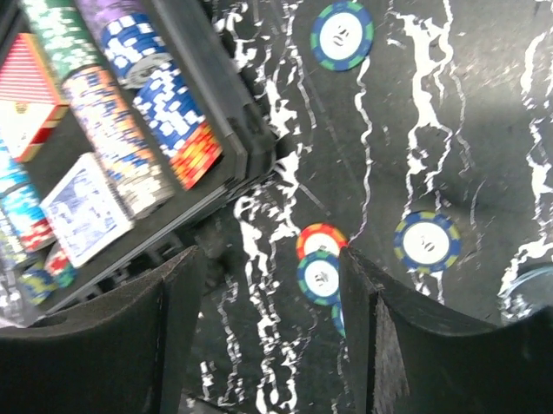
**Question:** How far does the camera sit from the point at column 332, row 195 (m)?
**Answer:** Roughly 0.258 metres from the viewpoint.

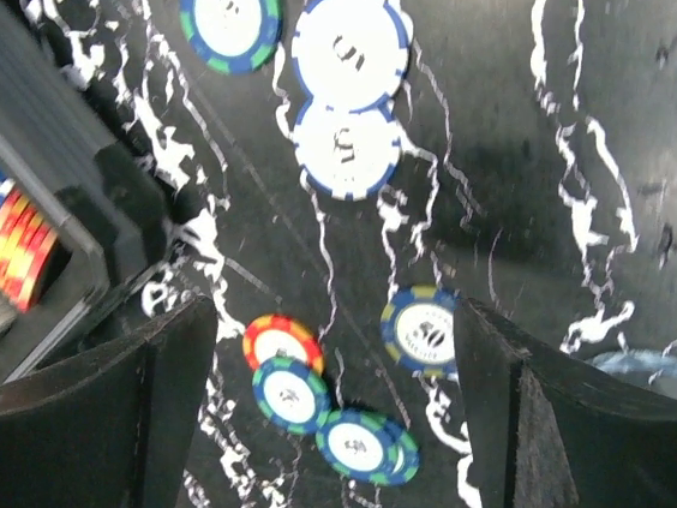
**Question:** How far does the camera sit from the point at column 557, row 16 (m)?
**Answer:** Roughly 0.144 metres from the viewpoint.

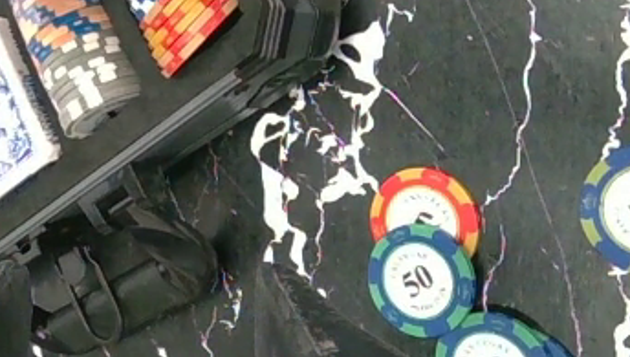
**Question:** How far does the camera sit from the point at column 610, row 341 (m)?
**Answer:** Roughly 0.263 metres from the viewpoint.

